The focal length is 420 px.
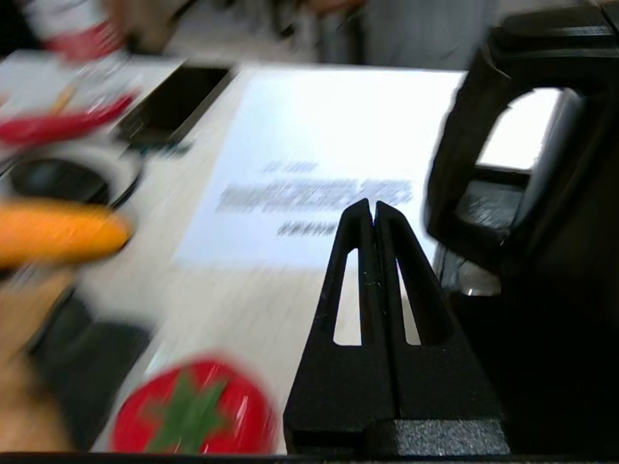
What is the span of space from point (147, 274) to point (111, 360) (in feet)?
0.242

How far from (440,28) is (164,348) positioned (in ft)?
5.533

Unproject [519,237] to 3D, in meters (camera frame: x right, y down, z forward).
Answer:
(0.114, 0.003, 0.222)

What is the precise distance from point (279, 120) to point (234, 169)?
0.087 m

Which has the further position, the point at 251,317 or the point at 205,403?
the point at 251,317

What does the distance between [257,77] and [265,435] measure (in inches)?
17.28

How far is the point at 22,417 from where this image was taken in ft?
0.677

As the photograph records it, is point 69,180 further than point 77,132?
No

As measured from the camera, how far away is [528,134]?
0.392 meters

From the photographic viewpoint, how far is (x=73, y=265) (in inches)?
12.94

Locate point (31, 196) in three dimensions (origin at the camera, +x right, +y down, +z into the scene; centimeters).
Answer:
(-22.1, -2.8, 34.8)

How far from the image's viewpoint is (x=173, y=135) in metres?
0.435

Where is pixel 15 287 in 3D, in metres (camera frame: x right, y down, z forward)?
(-0.179, 0.034, 0.266)

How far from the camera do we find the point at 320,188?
1.211ft

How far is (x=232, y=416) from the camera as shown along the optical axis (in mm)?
188

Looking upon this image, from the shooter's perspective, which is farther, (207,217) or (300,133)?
(300,133)

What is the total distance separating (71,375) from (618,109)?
0.305 metres

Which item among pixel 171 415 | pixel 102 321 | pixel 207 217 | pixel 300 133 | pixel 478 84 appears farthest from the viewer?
pixel 300 133

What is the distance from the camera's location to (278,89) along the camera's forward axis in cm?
49.6

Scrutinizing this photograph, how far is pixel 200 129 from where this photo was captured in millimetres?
456

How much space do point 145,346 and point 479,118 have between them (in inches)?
9.61

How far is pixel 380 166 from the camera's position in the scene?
0.382 meters

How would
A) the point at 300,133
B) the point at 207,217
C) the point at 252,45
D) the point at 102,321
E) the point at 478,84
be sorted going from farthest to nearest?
the point at 252,45 → the point at 300,133 → the point at 207,217 → the point at 102,321 → the point at 478,84
